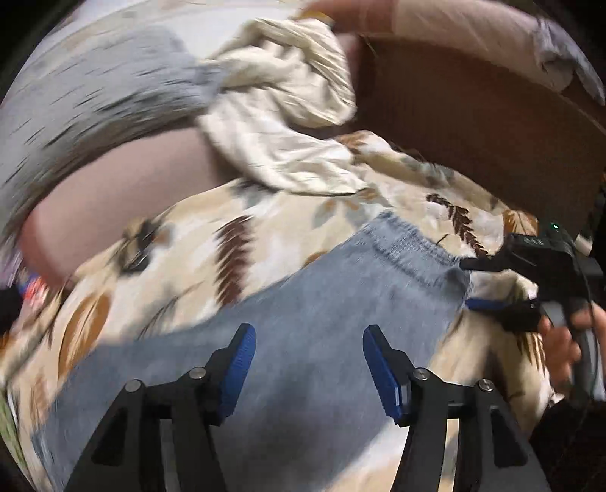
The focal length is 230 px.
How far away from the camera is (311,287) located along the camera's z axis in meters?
0.26

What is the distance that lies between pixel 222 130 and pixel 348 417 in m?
0.48

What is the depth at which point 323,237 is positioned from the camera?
32.5 cm

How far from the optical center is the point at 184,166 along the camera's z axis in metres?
0.38

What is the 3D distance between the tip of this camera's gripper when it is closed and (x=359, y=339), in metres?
0.11

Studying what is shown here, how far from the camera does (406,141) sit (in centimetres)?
51.2

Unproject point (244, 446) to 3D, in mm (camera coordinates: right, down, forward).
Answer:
(-54, 157, 153)

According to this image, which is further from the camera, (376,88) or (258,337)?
(376,88)

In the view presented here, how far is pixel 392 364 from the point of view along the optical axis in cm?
8.1

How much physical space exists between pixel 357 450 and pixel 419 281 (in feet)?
0.65

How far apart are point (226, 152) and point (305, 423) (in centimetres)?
43.7

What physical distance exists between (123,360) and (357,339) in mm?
254

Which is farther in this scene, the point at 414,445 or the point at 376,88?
the point at 376,88

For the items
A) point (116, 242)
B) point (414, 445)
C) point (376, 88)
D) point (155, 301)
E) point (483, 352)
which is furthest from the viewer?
point (376, 88)

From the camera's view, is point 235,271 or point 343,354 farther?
point 235,271

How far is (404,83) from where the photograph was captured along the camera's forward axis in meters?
0.42

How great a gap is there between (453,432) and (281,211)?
1.234ft

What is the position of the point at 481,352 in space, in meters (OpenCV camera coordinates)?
(0.196, 0.097, 0.192)

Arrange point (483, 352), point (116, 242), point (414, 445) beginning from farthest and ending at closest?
point (116, 242)
point (483, 352)
point (414, 445)

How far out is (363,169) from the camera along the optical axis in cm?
43.0

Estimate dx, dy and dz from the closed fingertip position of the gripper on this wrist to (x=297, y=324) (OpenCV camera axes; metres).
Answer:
(-0.009, 0.025, 0.101)

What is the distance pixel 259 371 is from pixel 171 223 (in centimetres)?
29.1

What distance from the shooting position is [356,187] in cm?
38.9

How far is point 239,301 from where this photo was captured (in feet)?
0.86

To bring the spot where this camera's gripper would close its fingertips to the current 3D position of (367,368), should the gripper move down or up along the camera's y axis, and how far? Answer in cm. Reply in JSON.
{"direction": "down", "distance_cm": 6.3}

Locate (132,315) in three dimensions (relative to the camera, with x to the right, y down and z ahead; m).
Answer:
(-0.232, 0.065, 0.243)

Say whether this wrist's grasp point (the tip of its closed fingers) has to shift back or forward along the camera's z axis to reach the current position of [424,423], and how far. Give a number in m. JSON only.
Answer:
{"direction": "back", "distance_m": 0.082}
